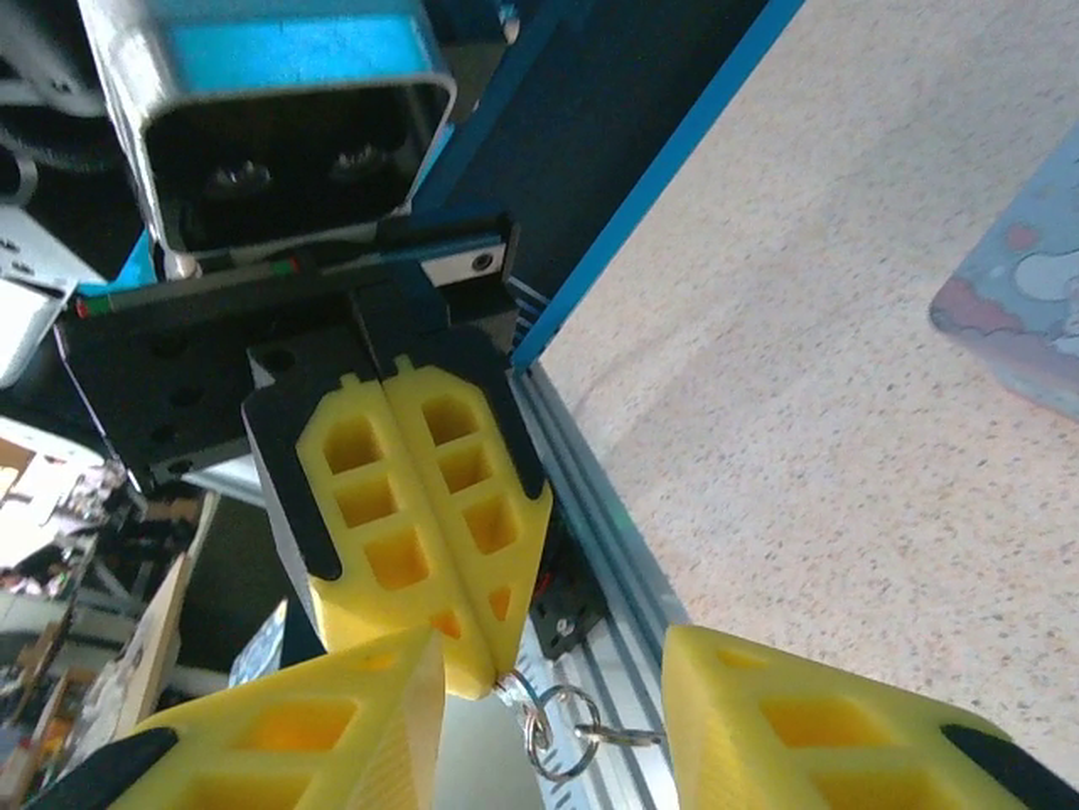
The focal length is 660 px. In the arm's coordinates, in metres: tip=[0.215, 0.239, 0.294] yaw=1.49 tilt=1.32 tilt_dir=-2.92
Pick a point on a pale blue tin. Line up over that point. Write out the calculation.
Pale blue tin: at (1029, 304)
Spot straight below the gripper: right of the image
Error right in the image ≈ 0.069 m, ignoring height (the point only appears left of the landing spot because of the viewpoint)
Error up in the image ≈ 0.178 m
Image right, in the arm's axes = (cos(yaw), sin(yaw)) = (cos(1.49), sin(1.49)) = (0.081, 0.997)
Image up, in the arm's axes = (-sin(yaw), cos(yaw)) = (-0.997, 0.081)
Move = error right · image right + error up · image up = 0.069 · (0.081, 0.997) + 0.178 · (-0.997, 0.081) = (-0.172, 0.083) m
Target = tip + move = (0.215, 0.239) + (-0.172, 0.083) = (0.043, 0.322) m
Length of the move = √((-0.172)² + 0.083²) = 0.191 m
Lined up to begin with (within 0.02 m)? 0.191 ≥ 0.02, so no
